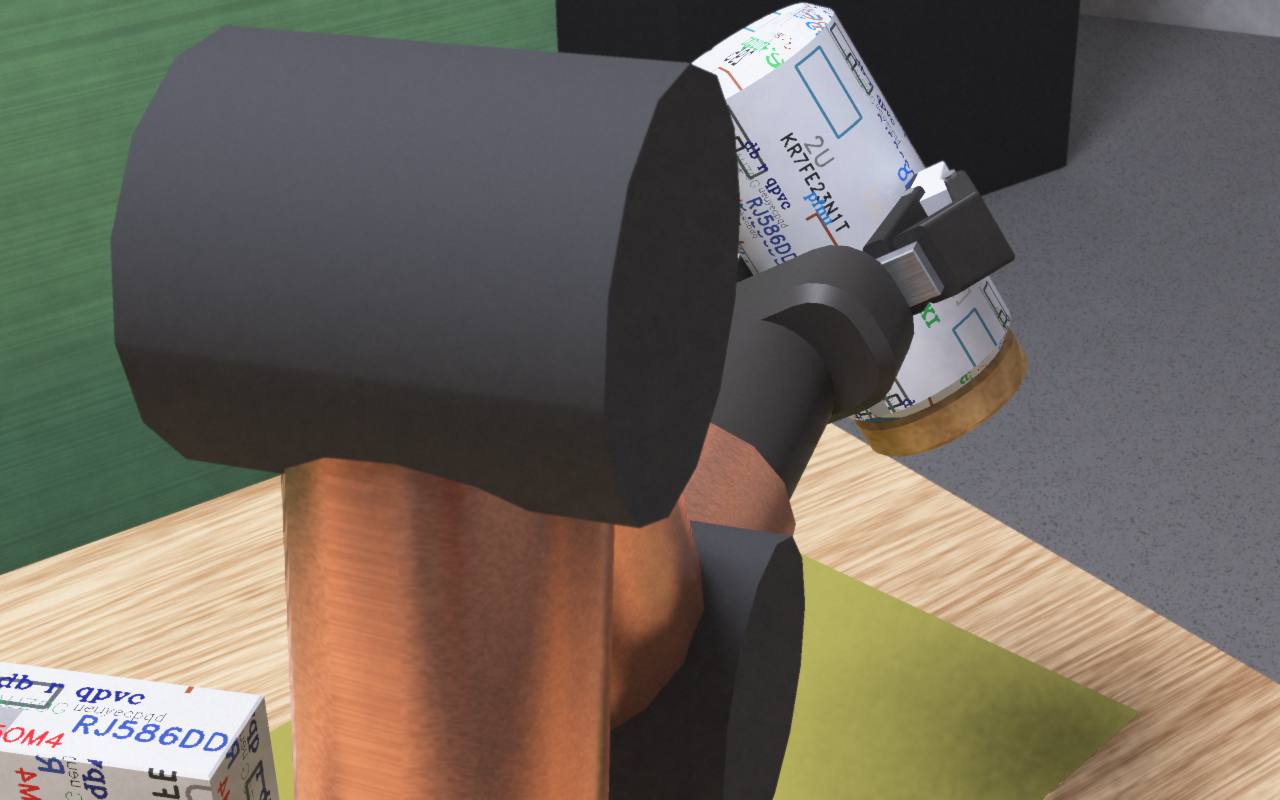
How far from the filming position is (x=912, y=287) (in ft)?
1.951

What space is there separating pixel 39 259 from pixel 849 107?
56.1 centimetres

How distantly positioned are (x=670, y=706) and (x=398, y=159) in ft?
0.582

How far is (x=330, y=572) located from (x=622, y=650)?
0.097 meters

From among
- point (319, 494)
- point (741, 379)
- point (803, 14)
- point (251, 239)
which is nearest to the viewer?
point (251, 239)

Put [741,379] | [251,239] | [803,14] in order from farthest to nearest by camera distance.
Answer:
[803,14] → [741,379] → [251,239]

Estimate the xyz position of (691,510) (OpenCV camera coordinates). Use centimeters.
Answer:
(1.3, 2.8, 48.9)

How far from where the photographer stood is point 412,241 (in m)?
0.296

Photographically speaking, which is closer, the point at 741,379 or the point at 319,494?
the point at 319,494

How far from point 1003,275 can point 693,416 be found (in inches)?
99.19

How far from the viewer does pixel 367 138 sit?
0.303 metres

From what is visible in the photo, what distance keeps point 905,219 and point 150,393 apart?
336 millimetres

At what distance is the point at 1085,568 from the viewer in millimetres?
2142

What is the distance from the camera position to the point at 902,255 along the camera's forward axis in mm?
590

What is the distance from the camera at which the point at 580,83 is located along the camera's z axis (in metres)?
0.305

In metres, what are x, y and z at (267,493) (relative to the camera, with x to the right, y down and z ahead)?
(-0.191, 0.048, 1.003)

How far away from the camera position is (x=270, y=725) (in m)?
0.835

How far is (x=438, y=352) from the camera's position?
297mm

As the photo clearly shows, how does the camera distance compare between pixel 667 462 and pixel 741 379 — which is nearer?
pixel 667 462

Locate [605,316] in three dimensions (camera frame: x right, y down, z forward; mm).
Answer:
(-5, -12, 287)

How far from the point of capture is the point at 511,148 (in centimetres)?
29.6

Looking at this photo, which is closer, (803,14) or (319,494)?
(319,494)
